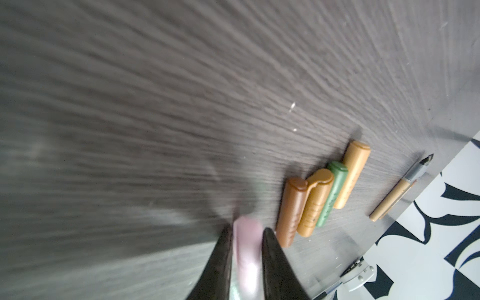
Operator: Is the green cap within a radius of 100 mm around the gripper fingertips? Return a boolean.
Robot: True
